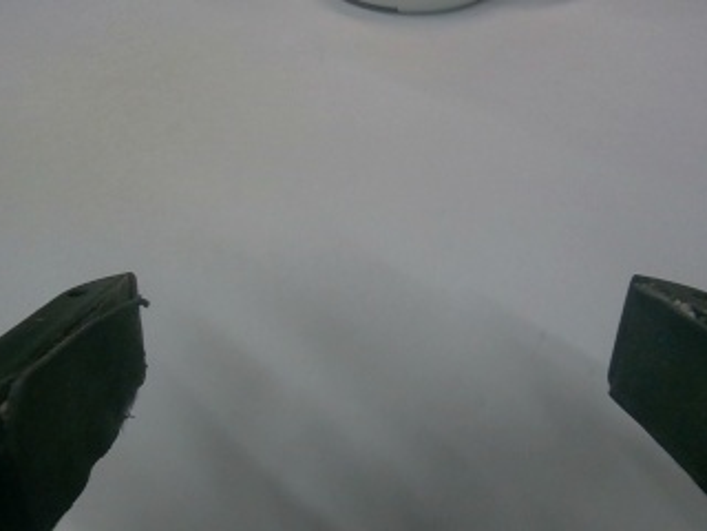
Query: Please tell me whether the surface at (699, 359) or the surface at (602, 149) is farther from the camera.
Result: The surface at (602, 149)
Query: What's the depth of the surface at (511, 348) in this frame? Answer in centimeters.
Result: 14.7 centimetres
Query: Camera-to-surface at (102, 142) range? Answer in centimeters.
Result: 20.4 centimetres
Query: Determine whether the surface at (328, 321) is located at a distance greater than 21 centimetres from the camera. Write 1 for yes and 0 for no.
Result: 0
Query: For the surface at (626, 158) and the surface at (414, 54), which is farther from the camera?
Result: The surface at (414, 54)
